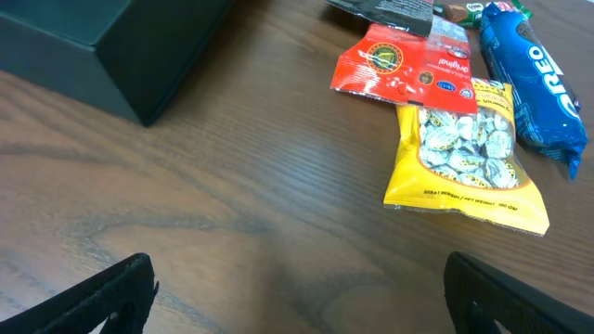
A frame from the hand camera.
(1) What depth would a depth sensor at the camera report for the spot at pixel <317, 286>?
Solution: 18.1 centimetres
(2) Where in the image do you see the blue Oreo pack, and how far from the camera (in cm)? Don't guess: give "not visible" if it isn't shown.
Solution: <533, 75>, 26.5 centimetres
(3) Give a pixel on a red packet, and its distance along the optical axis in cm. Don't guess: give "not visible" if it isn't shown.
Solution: <403, 64>, 23.9 centimetres
